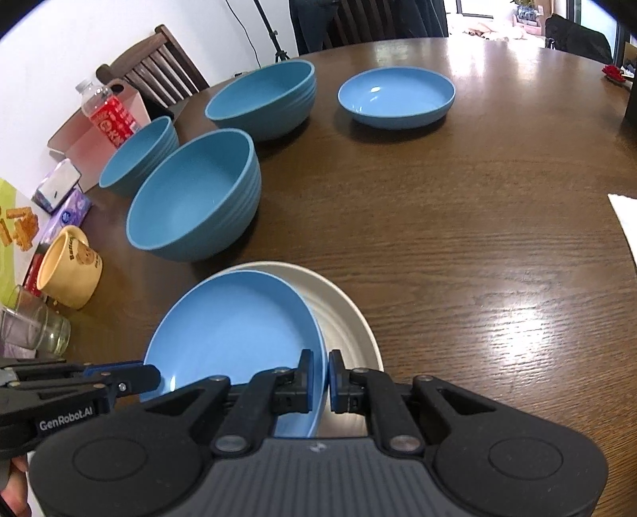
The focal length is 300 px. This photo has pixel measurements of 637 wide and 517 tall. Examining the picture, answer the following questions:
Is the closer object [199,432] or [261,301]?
[199,432]

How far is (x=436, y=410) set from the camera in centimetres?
6.8

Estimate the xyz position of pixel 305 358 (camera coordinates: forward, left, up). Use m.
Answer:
(0.123, 0.006, -0.031)

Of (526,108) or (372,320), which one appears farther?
(526,108)

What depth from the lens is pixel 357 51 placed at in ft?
1.460

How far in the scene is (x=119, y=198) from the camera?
443 millimetres

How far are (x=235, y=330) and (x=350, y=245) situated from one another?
0.395ft

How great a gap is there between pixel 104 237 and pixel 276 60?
153.2 centimetres

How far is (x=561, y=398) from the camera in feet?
0.473

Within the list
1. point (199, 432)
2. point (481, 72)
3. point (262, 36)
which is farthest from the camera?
point (262, 36)

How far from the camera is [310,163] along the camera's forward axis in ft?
1.021

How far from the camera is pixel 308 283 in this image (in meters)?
0.215

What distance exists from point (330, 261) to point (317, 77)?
382 millimetres

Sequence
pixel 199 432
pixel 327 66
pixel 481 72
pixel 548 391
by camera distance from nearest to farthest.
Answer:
pixel 199 432 → pixel 548 391 → pixel 481 72 → pixel 327 66

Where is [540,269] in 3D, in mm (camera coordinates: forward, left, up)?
(189, -175, 13)

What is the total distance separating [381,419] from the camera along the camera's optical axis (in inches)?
2.59

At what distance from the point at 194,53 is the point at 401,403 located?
1491 mm

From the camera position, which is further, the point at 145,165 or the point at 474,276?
the point at 145,165

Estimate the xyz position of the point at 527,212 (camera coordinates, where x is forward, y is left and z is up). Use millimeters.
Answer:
(211, -184, 66)

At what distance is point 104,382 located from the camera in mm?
126

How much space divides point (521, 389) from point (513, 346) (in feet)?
0.103

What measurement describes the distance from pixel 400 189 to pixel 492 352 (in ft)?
0.540

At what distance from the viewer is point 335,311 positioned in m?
0.204
